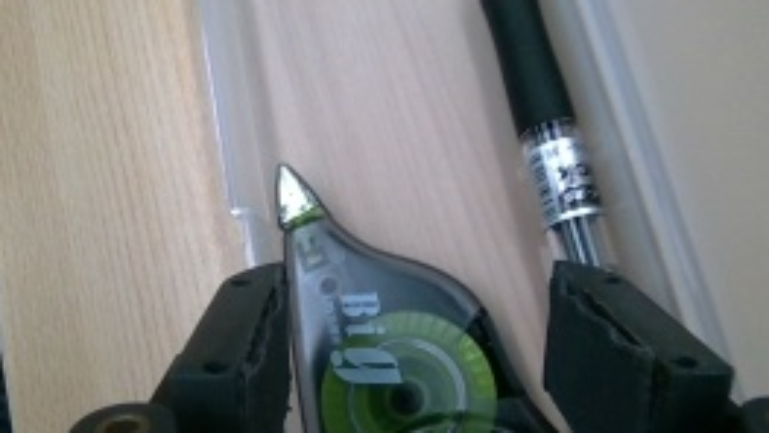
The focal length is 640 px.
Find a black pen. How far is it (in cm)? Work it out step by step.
Location: (557, 156)
Opposite edges: (509, 100), (562, 84)
Size in the image = sqrt((562 - 509)^2 + (100 - 84)^2) = 55 px
True size: about 1.1 cm
Distance = focal length * true size / size in the image = 640 * 1.1 / 55 = 12.8 cm
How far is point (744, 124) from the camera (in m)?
0.124
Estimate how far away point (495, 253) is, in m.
0.127
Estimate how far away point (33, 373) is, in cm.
14.1
